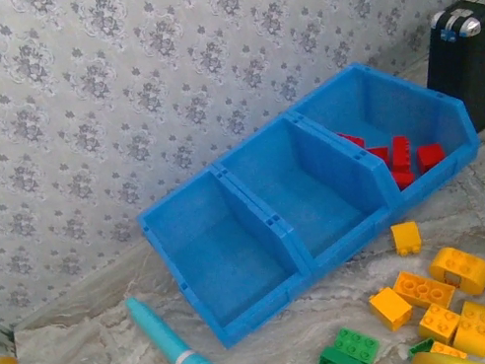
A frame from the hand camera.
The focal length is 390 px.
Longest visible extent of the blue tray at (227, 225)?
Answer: 455mm.
